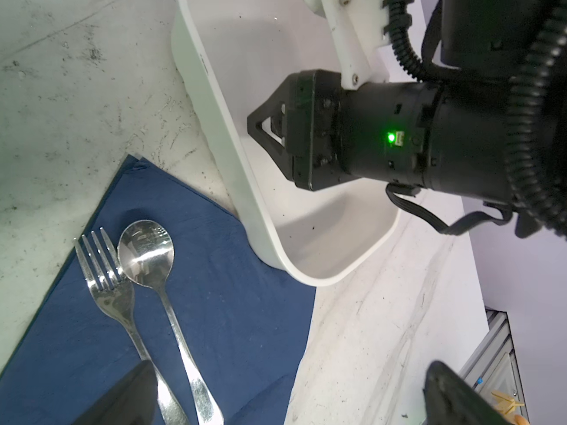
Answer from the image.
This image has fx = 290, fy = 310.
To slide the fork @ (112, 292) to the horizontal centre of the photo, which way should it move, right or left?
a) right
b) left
a
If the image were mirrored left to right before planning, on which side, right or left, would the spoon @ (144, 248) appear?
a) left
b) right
b
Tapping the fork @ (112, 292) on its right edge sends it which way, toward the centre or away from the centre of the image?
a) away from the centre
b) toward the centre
a
